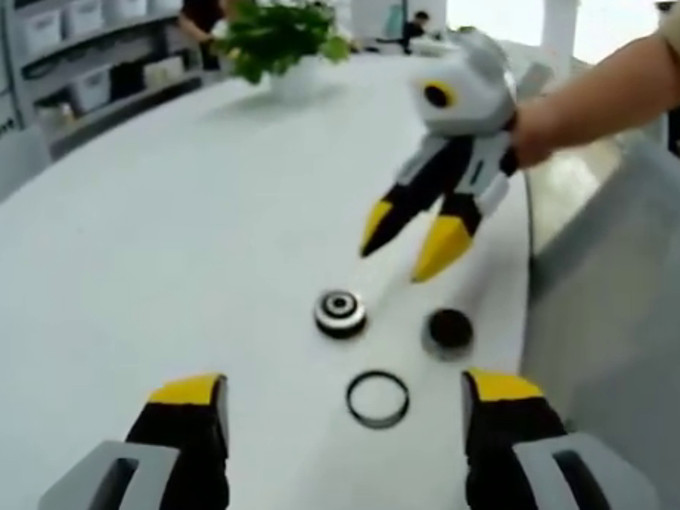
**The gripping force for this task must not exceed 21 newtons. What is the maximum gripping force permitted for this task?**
21 newtons

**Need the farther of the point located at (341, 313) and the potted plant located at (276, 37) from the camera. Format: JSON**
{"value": "potted plant"}

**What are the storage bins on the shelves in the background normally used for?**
They are normally used for holding and organising items.

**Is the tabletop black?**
No, the tabletop is white.

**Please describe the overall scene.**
A large white table with a curved edge holds a few small round parts, including a thin dark ring, with a leafy green plant towards the far side. A person's arm reaches in from the right with a yellow-tipped gripper, and the camera's own yellow-tipped jaws appear at the bottom. Shelves with bins and people are visible in the background.

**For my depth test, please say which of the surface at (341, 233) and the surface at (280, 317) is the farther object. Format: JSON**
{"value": "surface at (341, 233)"}

